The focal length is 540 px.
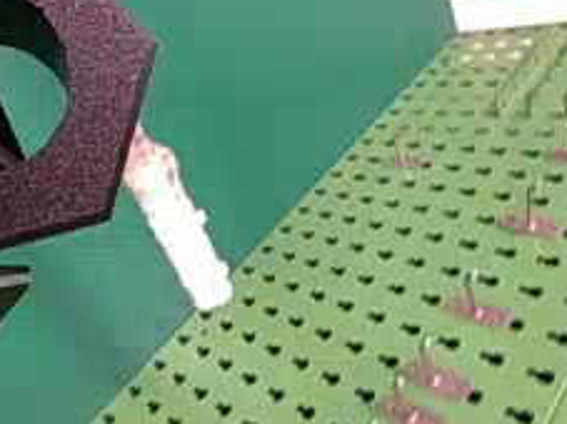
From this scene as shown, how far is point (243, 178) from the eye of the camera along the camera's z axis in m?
0.861

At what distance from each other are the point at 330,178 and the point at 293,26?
0.882 feet

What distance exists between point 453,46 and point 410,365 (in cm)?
81.9

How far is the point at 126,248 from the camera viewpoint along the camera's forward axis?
2.414ft

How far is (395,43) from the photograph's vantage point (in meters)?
1.082

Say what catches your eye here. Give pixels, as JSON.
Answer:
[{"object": "nut", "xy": [103, 96]}]

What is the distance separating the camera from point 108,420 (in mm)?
731

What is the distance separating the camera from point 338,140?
1.004 m

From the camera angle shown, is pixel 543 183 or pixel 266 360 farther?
pixel 543 183

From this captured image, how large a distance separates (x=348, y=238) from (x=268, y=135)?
0.213 metres

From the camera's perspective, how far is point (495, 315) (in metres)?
0.618

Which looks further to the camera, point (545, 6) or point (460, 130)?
point (545, 6)

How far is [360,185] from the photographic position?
3.012 ft

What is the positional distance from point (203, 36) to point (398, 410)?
0.561 meters

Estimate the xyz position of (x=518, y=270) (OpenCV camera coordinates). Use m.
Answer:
(0.278, 0.070, 0.659)

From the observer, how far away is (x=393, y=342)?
0.645 m

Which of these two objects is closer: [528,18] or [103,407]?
[103,407]

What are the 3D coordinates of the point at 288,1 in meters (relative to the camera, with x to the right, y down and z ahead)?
(0.007, -0.344, 0.879)
